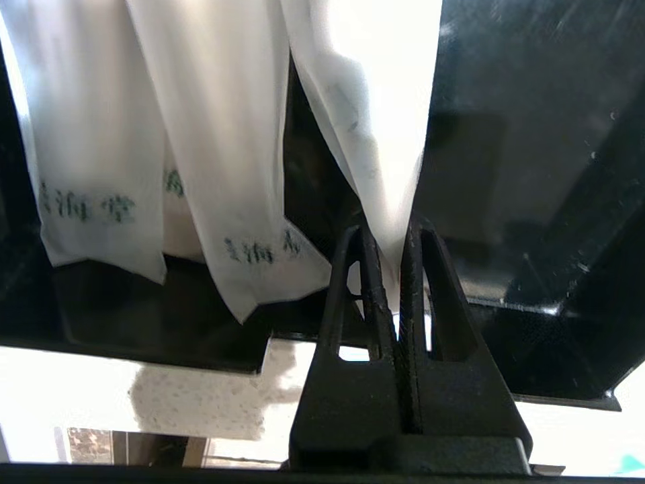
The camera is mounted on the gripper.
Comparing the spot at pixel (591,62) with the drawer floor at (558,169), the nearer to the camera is the spot at pixel (591,62).
